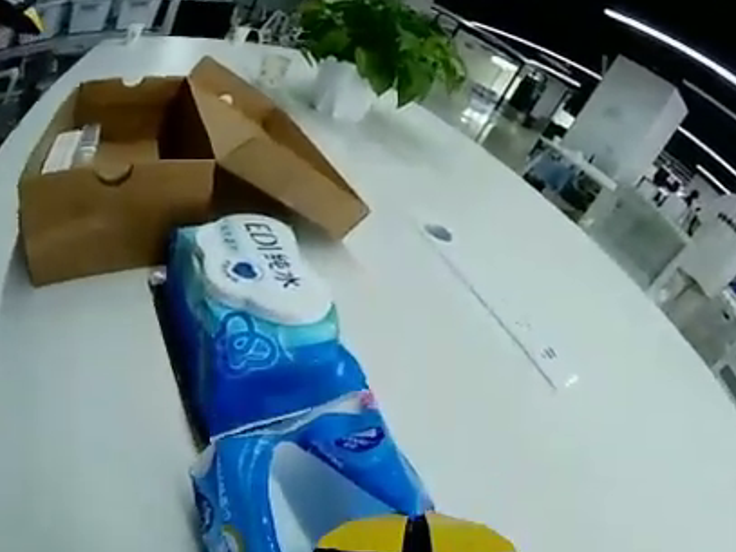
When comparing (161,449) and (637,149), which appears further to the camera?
(637,149)

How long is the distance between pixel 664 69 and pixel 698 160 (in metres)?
2.108

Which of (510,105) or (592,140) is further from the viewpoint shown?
(510,105)

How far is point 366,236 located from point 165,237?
21.9 cm

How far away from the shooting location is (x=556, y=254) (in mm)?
630

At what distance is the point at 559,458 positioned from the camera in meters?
0.260

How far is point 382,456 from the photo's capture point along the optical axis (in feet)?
0.439

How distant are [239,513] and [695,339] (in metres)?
2.884

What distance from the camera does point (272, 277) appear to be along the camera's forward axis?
0.206m

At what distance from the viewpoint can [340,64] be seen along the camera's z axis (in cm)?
68.7

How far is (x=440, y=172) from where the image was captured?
717 mm

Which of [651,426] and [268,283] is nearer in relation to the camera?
[268,283]

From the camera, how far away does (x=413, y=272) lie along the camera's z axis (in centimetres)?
39.7

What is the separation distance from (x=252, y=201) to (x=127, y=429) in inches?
8.05

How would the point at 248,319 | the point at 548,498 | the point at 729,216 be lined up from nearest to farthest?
the point at 248,319, the point at 548,498, the point at 729,216

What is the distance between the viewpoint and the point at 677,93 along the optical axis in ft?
11.454

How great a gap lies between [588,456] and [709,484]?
26.9cm

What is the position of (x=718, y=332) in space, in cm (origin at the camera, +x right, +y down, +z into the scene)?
(234.3, 27.1, 174.9)

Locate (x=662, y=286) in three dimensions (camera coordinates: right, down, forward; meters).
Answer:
(1.336, -0.003, 1.373)

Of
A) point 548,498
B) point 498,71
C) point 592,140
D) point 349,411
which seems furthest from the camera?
point 498,71

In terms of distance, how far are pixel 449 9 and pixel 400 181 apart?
23.633 feet

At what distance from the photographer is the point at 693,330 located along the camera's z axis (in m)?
1.889

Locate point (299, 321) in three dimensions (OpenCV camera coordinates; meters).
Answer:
(-0.036, 0.023, 0.194)
